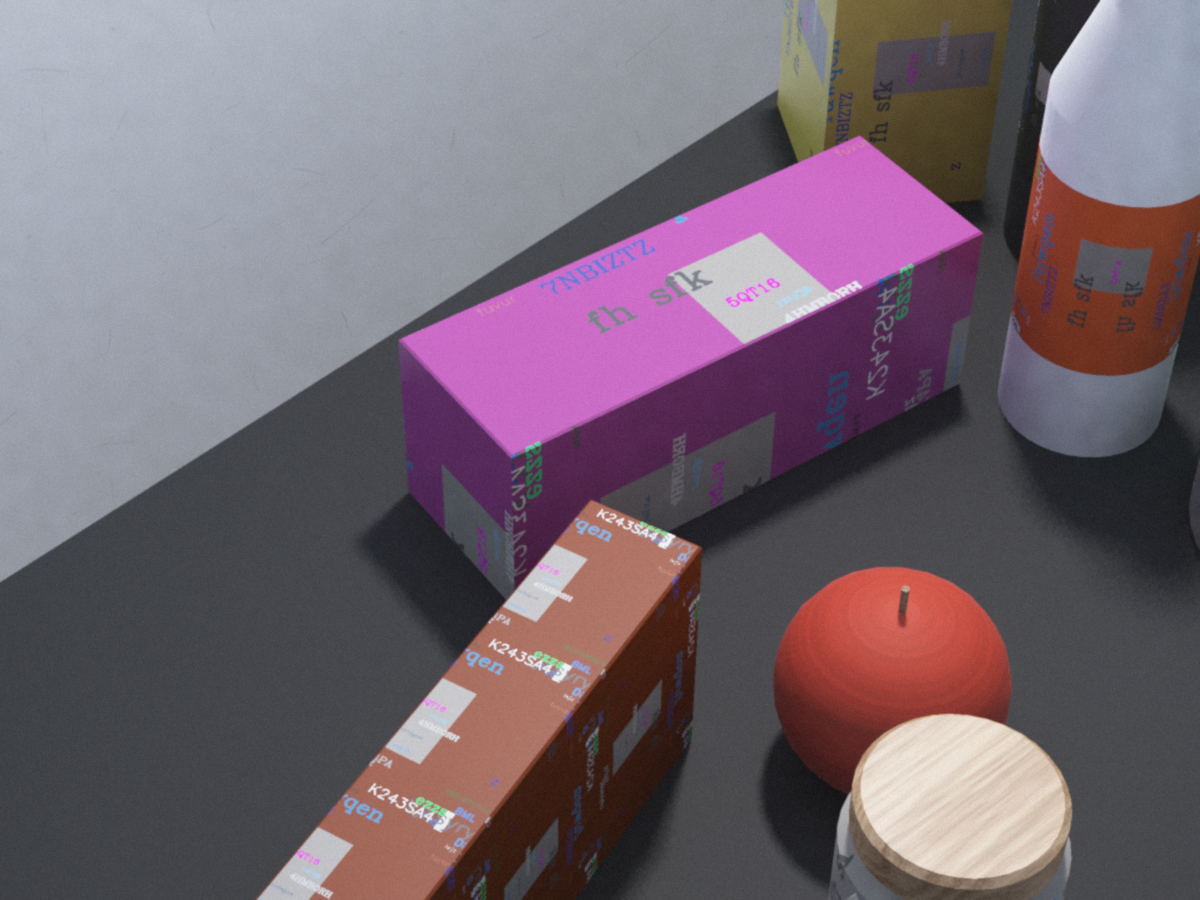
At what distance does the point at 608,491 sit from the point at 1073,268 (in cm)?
17.5

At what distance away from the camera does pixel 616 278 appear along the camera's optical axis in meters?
0.832

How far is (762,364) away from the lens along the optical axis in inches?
32.32

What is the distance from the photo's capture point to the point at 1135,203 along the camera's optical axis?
2.608ft

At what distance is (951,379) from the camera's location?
0.898m

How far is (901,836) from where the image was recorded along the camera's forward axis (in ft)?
1.983

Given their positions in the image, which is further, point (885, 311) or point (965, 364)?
point (965, 364)

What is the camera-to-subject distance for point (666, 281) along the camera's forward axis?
0.831 m

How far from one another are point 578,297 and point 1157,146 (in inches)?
7.75

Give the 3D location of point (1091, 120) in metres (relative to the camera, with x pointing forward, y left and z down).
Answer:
(0.784, -0.158, -0.106)

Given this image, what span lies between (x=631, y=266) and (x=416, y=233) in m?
0.687

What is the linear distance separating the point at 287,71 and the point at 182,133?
0.074 metres

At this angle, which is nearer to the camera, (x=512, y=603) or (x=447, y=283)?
(x=512, y=603)

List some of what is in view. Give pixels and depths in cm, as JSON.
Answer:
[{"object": "box", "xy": [689, 358], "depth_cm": 80.4}]

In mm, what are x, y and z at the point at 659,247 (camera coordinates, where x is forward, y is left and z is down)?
(844, -21, -70)

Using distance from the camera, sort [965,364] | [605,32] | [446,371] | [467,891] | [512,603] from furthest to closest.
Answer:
[605,32] → [965,364] → [446,371] → [512,603] → [467,891]

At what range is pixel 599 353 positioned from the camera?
80.5 centimetres

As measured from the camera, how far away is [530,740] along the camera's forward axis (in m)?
0.665
